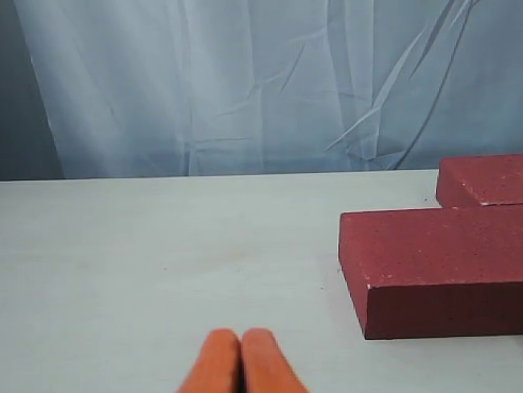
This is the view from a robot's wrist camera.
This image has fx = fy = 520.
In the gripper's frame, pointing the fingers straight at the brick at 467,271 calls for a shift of 17.0cm to the right and 9.2cm down.
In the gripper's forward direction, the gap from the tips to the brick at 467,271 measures 25.1cm.
